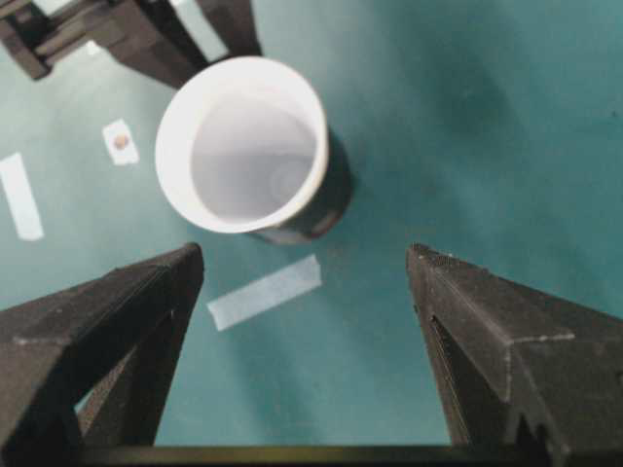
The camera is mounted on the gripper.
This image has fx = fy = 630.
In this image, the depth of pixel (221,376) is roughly 363 mm.
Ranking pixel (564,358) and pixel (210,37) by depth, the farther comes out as pixel (210,37).
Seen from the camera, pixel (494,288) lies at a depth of 111 mm.
